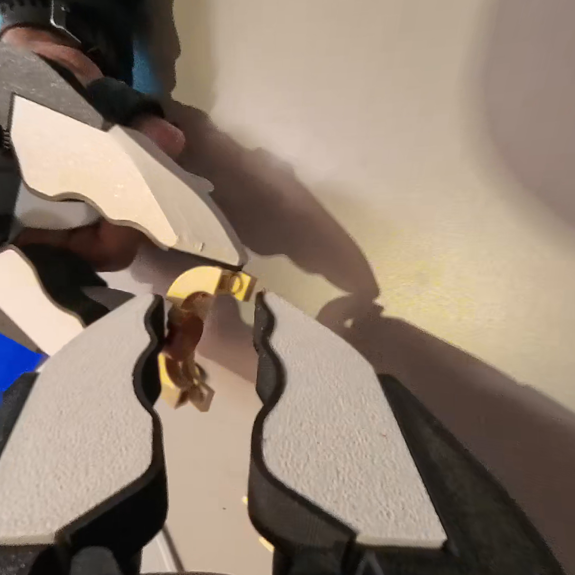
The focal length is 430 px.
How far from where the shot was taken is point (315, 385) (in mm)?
91

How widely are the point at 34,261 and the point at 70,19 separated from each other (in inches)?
5.98

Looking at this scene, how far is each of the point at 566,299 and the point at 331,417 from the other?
0.105 m

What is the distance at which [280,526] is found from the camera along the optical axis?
6.8cm

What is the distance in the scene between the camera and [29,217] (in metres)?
0.165

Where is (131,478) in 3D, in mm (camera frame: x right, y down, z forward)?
(-26, 31, 63)

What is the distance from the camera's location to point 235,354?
21.3cm

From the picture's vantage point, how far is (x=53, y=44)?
211mm

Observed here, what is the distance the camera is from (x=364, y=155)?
192 mm

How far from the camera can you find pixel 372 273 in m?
0.184

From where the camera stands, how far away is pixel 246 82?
0.228 m

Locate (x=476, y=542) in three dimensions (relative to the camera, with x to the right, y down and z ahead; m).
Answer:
(0.027, 0.037, 0.064)

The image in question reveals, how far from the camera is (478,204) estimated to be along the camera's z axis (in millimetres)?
168

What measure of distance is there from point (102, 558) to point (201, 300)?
0.089 metres

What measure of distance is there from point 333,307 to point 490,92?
0.302 ft

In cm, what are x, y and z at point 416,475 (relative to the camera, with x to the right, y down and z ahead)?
(2.1, 3.2, 7.3)
